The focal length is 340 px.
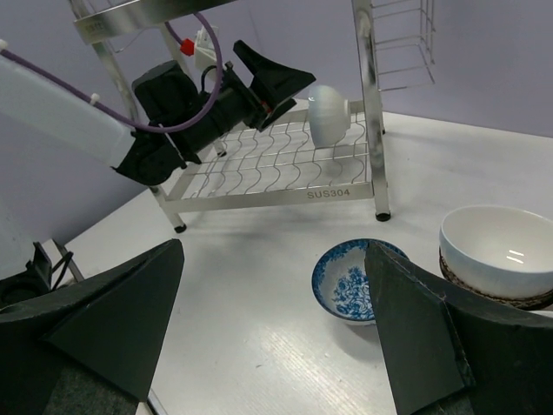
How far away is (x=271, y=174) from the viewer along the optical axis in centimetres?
72.5

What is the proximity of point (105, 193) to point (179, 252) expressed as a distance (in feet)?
2.524

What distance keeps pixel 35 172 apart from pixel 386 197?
27.62 inches

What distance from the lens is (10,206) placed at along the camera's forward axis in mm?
707

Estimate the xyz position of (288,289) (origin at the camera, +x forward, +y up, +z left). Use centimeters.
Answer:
(48.7, -11.6, -1.7)

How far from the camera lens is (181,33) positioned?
2.706ft

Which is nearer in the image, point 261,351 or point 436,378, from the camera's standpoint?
point 436,378

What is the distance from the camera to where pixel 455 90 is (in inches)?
25.58

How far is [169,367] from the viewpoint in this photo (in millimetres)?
445

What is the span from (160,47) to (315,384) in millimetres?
779

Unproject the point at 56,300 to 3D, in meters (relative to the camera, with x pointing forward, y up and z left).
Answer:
(0.082, -0.022, 0.052)

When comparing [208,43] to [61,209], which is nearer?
[208,43]

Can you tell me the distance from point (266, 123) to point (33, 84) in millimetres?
307

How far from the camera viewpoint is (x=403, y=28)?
65.5 cm

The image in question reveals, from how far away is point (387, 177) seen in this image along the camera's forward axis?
2.005 feet

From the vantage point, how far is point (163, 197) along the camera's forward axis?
2.108ft

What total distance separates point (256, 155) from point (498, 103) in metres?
0.496

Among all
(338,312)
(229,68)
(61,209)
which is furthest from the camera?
(61,209)

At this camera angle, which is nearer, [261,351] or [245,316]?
[261,351]

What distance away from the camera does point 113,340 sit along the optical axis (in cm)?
9.2

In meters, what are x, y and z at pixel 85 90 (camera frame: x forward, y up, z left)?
(0.729, 0.248, 0.406)

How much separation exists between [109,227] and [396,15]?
73.6 centimetres

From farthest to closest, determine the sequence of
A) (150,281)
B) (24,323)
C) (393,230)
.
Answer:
(393,230)
(150,281)
(24,323)
